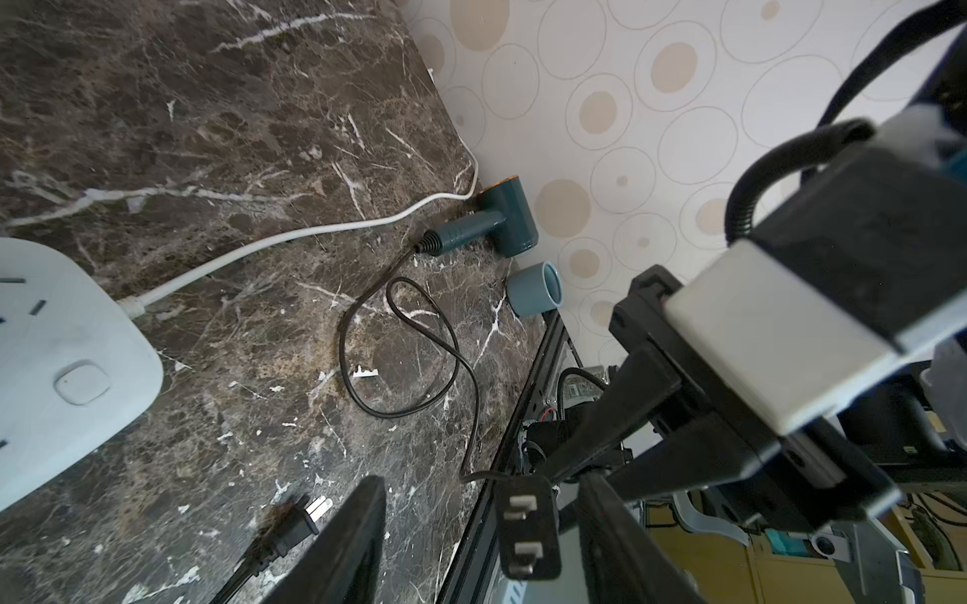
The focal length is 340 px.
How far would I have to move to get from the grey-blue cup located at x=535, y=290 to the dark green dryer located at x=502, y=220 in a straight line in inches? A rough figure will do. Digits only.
5
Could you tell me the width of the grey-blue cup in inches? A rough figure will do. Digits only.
4
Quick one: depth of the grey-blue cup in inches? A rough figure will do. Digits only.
22
